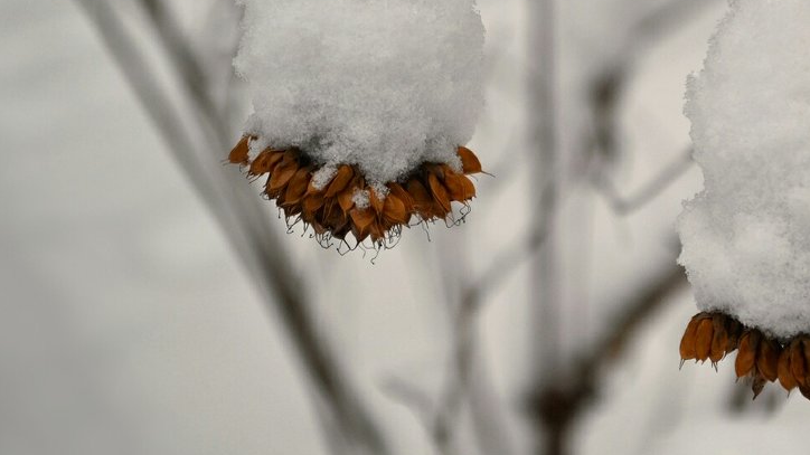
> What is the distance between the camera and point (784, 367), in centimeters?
17.6 cm.
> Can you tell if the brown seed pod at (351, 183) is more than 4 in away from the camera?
Yep.
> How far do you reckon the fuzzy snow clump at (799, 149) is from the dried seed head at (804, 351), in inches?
1.4 in.
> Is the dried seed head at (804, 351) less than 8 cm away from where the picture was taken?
Nope.
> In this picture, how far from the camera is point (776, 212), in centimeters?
16.8 cm.
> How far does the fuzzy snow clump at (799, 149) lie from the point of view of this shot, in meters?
0.166 m.
